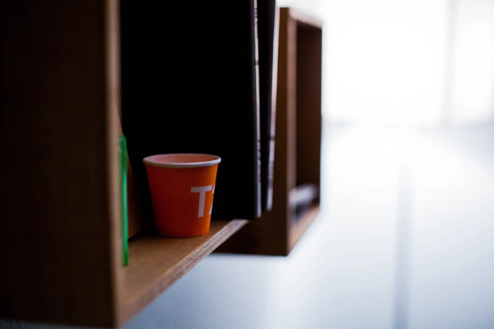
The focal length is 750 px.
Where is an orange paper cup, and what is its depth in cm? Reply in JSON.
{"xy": [182, 193], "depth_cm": 58.4}
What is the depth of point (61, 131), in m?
0.456
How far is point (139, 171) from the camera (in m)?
0.625
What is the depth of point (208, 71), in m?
0.638
